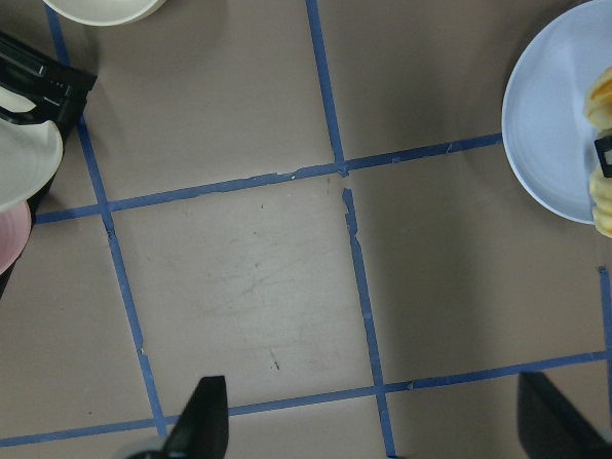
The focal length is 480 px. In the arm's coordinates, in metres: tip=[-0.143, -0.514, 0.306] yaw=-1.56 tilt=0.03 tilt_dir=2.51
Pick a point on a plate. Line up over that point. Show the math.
Plate: at (548, 136)
Where the gripper would land: (351, 228)
Gap right in the picture ≈ 0.188 m
Gap up in the picture ≈ 0.086 m
Picture right, in the arm's axes = (cos(yaw), sin(yaw)) = (cos(-1.56), sin(-1.56)) = (0.011, -1.000)
Picture up, in the arm's axes = (-sin(yaw), cos(yaw)) = (1.000, 0.011)
Move = gap right × picture right + gap up × picture up = 0.188 × (0.011, -1.000) + 0.086 × (1.000, 0.011) = (0.088, -0.187) m
New position = tip + move = (-0.143, -0.514) + (0.088, -0.187) = (-0.055, -0.701) m
Distance to move = √(0.088² + (-0.187)²) = 0.207 m
Already lined up (within 0.02 m)? 0.207 ≥ 0.02, so no
